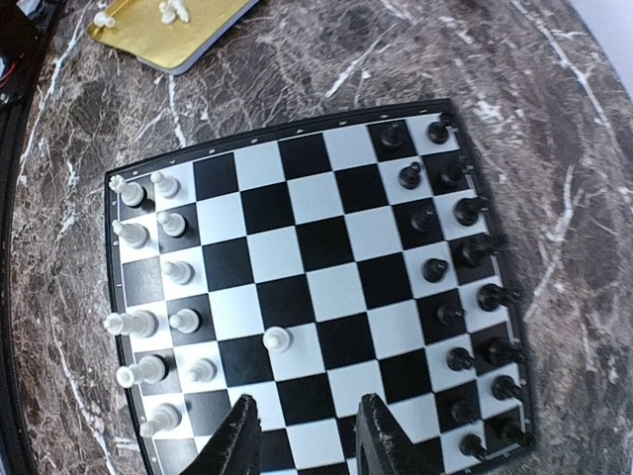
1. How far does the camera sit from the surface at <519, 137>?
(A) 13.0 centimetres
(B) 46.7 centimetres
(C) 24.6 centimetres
C
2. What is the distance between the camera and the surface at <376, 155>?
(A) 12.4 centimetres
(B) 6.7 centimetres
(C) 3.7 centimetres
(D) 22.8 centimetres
D
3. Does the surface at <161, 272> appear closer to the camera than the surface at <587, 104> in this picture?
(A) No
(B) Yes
B
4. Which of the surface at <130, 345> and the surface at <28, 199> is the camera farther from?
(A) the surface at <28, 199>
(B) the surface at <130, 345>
A
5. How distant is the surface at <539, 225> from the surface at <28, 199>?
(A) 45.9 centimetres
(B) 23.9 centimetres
A
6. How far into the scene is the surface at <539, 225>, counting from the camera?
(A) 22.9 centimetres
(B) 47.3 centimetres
A
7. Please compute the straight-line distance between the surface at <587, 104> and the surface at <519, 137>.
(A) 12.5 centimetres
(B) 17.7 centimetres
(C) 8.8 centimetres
A
